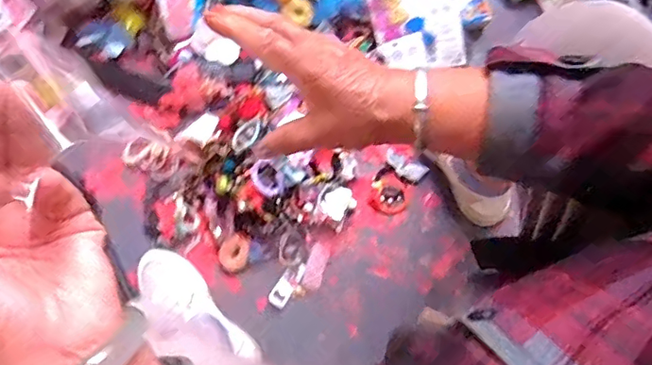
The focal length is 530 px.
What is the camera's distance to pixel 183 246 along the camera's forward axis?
859 millimetres

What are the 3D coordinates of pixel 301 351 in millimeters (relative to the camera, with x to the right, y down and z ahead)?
(-38, 251, 815)

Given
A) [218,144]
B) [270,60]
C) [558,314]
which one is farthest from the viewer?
[218,144]

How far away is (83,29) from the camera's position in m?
0.88

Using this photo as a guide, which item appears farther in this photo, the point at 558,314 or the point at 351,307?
the point at 351,307

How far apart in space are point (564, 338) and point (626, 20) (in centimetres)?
30.2

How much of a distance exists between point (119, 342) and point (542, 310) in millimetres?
210

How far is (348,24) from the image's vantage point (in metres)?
0.90

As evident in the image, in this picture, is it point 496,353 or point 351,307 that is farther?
point 351,307

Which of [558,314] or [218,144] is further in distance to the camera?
[218,144]

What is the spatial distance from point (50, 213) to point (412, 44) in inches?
29.12

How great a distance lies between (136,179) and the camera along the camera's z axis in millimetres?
905

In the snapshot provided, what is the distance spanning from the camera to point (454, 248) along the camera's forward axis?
0.85m

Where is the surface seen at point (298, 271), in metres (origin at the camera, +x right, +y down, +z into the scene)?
(-0.045, 0.137, 0.841)

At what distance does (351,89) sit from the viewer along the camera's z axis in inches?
13.52

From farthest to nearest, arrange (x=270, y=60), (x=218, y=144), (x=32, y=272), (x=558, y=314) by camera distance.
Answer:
1. (x=218, y=144)
2. (x=270, y=60)
3. (x=558, y=314)
4. (x=32, y=272)

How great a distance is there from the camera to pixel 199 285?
2.668ft

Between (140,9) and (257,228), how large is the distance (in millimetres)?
428

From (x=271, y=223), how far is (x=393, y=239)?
0.20m

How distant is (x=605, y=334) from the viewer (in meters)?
0.25

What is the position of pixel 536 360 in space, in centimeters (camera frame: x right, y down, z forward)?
(9.8, 8.3, 26.0)

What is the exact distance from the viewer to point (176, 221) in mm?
826

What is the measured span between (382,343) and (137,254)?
410 mm
